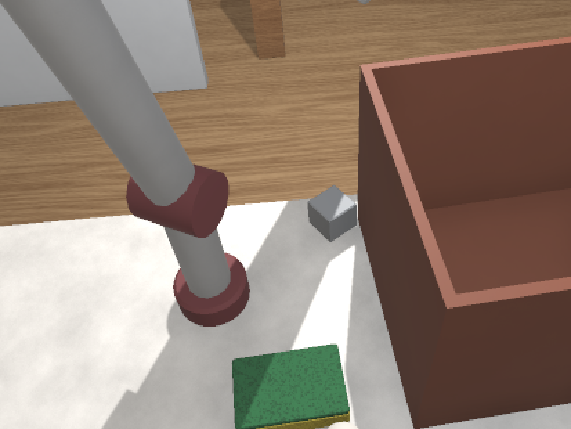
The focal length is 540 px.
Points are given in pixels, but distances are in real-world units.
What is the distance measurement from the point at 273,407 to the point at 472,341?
20.5 cm

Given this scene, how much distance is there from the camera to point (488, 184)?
25.04 inches

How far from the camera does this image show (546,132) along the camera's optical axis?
0.580 metres

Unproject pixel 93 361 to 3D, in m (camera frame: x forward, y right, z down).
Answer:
(0.573, -0.199, 0.153)

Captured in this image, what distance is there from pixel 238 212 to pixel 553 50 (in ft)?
1.296

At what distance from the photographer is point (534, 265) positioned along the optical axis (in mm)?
594

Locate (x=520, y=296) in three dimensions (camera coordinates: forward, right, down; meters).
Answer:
(0.330, 0.146, 0.051)

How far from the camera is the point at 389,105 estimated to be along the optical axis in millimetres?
527

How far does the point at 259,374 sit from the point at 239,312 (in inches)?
3.52

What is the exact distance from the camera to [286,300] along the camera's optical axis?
598mm

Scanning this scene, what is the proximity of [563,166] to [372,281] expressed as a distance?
26.7 centimetres

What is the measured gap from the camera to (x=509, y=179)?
24.91 inches

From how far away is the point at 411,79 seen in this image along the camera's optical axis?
506 mm

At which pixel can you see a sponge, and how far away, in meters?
[289, 392], 0.500 meters

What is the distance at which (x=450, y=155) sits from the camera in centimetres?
59.1
